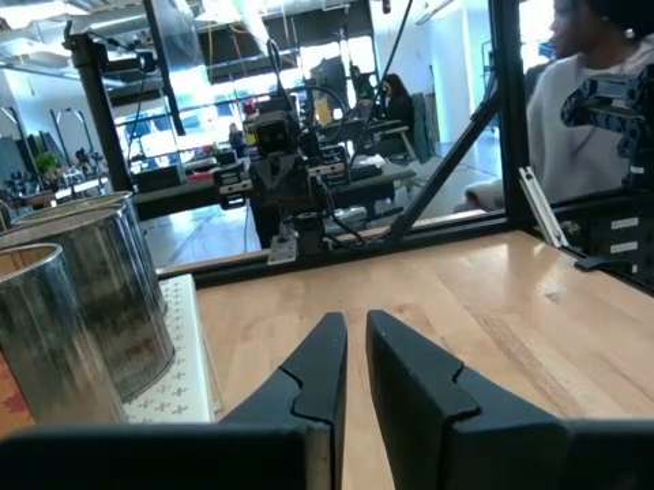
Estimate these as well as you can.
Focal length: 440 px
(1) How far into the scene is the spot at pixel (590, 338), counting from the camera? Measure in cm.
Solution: 43.1 cm
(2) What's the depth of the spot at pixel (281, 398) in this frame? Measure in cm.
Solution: 6.3 cm
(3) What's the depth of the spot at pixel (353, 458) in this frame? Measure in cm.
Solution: 33.5 cm
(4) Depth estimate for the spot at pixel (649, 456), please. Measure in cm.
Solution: 3.6 cm
